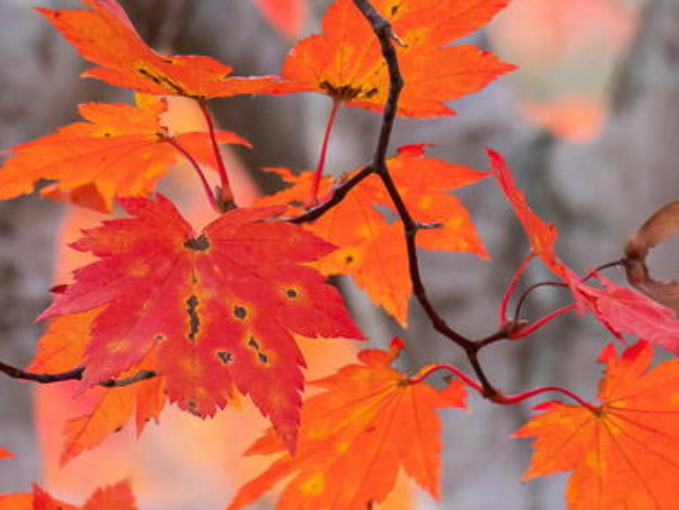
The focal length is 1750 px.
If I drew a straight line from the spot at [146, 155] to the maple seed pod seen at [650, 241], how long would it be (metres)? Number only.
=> 0.12
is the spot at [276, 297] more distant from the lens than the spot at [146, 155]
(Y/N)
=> N.
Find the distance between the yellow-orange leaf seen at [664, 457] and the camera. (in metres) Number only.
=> 0.38
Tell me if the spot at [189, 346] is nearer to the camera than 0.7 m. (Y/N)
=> Y.
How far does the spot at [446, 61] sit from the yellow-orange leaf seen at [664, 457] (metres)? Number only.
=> 0.10
